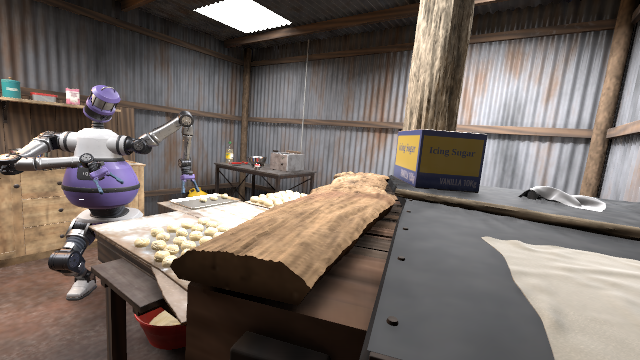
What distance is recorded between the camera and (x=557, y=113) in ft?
8.031

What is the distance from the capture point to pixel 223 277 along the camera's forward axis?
0.307 meters

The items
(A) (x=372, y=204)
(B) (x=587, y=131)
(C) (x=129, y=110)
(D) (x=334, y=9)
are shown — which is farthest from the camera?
(C) (x=129, y=110)

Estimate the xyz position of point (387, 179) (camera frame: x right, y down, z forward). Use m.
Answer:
(0.270, -0.002, 1.167)

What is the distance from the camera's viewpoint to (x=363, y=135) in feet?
11.370

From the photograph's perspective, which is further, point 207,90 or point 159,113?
point 207,90

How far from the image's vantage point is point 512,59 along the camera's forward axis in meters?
2.593

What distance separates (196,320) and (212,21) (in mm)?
3847

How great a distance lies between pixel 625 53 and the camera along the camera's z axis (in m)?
2.116

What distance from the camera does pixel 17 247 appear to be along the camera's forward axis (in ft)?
7.721

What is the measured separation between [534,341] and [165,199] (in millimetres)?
4145

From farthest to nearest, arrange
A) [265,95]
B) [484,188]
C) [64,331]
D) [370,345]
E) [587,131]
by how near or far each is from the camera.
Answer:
[265,95], [587,131], [64,331], [484,188], [370,345]

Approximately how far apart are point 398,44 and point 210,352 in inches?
132.72

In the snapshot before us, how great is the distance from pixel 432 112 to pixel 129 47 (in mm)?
3394

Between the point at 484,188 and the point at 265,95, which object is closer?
the point at 484,188

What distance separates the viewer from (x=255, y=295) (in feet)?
0.976

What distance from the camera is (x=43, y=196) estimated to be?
7.998ft

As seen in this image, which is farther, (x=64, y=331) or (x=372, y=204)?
(x=64, y=331)

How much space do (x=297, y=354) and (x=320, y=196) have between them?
405 millimetres

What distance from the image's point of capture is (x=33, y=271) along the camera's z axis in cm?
230.0

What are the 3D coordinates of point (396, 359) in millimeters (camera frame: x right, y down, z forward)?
(52, 122, 198)

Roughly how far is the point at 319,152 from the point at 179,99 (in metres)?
1.908

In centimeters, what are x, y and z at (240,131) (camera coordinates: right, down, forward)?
(-124.8, -76.1, 457.6)
